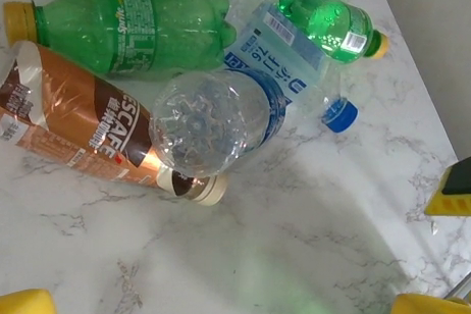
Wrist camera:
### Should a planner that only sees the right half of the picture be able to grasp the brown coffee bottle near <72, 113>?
no

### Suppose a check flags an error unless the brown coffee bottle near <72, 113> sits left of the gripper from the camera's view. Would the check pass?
yes

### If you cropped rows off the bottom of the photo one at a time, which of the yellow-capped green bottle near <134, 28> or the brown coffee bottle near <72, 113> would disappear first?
the brown coffee bottle

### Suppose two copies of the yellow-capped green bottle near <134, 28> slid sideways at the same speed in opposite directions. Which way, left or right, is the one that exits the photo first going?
left

